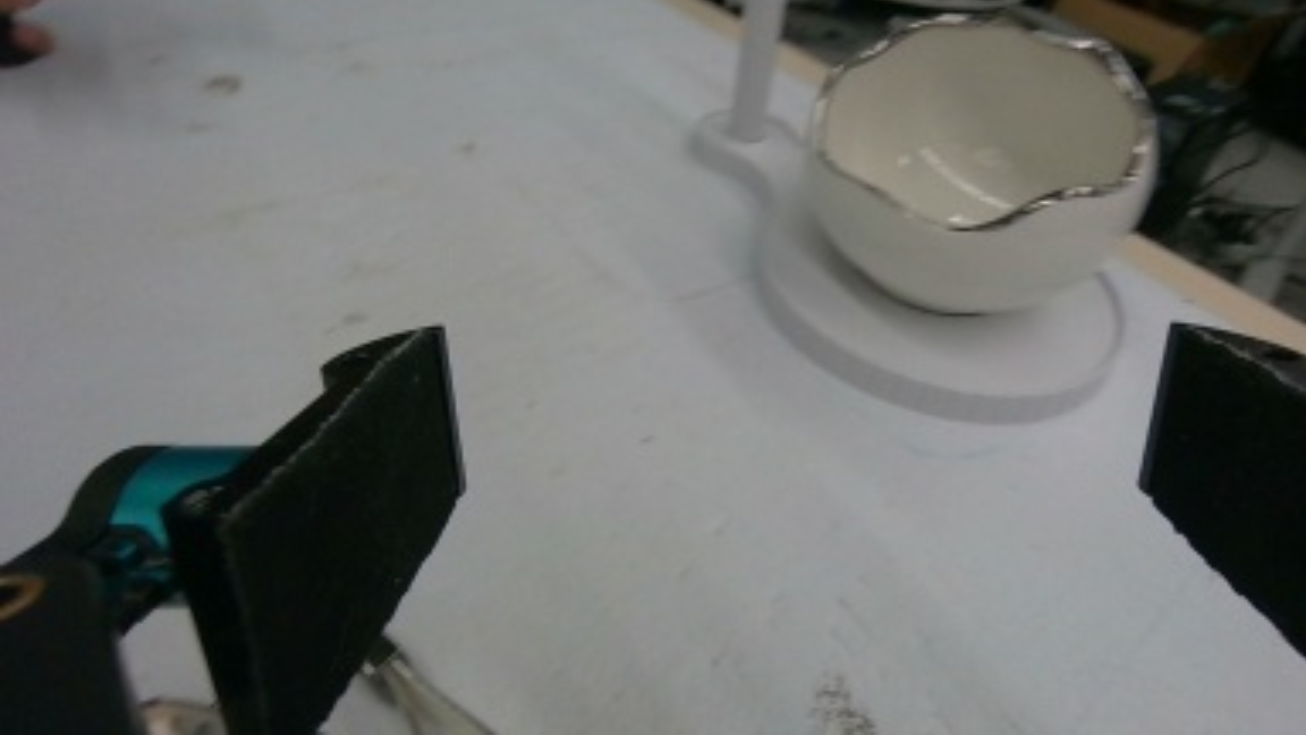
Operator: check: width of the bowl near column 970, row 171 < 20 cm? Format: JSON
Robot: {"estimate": true}
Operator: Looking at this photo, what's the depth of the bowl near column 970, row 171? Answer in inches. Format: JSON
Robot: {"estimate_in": 13}
